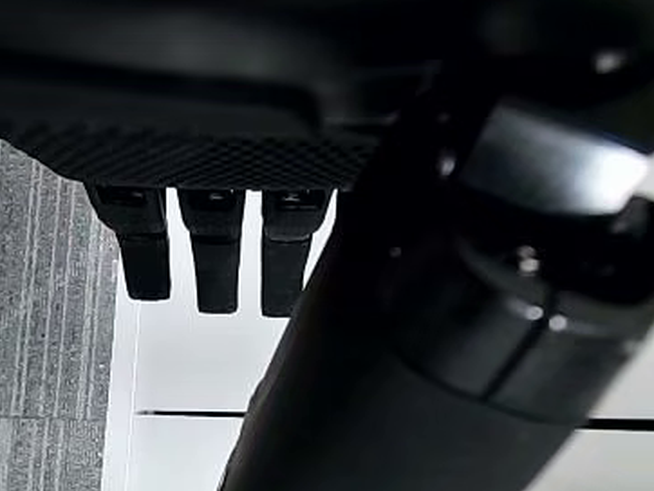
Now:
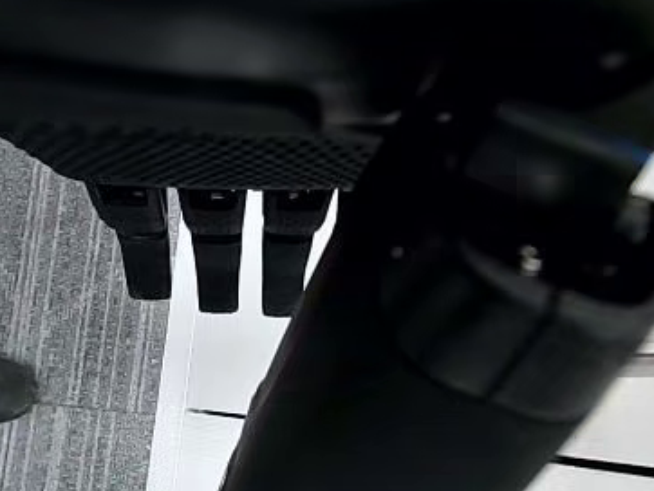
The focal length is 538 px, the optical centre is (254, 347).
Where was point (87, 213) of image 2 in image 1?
[23, 219]
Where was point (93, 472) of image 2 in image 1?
[42, 483]
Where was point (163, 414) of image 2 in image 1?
[113, 420]
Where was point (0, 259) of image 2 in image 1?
out of view
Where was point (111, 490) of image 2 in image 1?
out of view
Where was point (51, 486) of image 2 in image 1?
out of view
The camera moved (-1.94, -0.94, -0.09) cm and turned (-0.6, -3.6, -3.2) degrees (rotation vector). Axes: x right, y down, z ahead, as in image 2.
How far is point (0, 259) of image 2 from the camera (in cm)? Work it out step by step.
Match in image 1: out of view, so can't triangulate
Estimated depth ≈ 56.1 cm
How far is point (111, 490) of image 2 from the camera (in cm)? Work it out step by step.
Match in image 1: out of view, so can't triangulate
Estimated depth ≈ 60.3 cm
